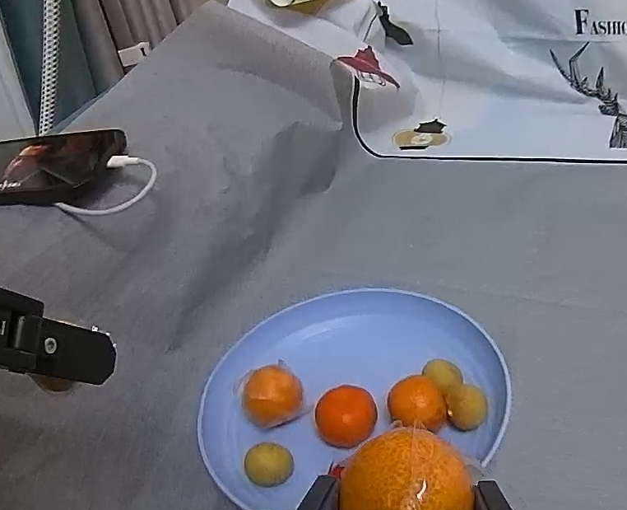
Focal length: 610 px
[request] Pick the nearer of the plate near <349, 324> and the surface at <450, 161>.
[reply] plate near <349, 324>
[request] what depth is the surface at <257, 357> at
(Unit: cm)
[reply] 42.9
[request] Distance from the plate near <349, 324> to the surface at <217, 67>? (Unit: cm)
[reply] 26.3
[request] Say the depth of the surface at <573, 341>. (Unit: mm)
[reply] 396
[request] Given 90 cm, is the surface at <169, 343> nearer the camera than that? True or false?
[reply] true
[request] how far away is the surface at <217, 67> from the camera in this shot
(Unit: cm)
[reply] 53.4
